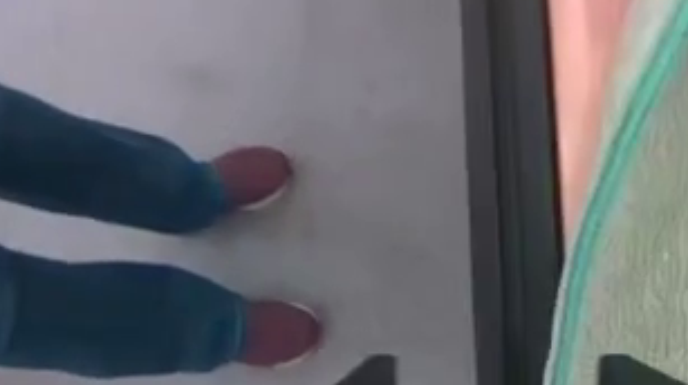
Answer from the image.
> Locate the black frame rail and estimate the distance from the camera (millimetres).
(498, 209), 162mm
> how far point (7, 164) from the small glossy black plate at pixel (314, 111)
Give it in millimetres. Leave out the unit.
not in this picture
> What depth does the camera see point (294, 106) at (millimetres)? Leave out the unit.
1170
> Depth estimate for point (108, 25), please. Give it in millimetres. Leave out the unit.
1402
